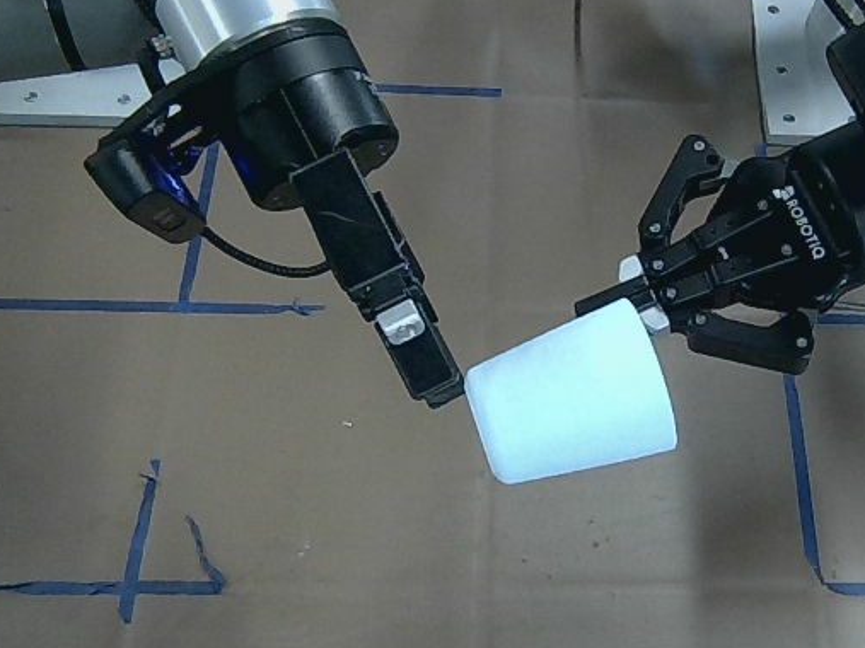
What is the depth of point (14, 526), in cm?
86.0
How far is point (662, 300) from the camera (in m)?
0.561
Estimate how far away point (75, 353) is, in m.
0.936
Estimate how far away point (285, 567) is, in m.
0.855
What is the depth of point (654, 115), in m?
1.092
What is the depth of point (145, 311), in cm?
95.3
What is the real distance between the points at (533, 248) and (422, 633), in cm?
34.5
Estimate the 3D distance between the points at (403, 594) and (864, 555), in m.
0.339
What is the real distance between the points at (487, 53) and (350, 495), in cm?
46.3
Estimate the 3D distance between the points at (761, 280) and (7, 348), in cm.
65.3
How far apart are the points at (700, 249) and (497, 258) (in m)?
0.452
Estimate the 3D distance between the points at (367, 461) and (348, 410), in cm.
4.7
